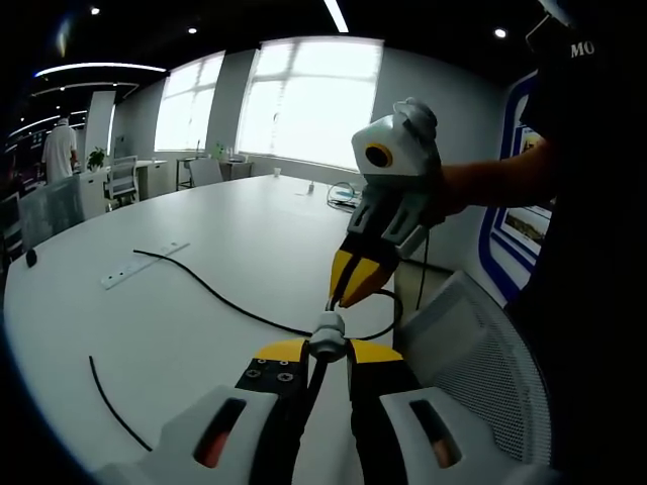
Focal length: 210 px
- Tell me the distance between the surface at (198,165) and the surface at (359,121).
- 171 cm
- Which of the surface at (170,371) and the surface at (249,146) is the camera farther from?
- the surface at (249,146)
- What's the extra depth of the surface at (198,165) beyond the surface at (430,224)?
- 117 cm
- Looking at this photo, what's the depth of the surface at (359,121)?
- 208 cm
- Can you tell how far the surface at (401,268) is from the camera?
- 238 cm
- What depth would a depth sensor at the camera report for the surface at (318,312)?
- 40 cm
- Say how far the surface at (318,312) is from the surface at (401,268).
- 217 cm
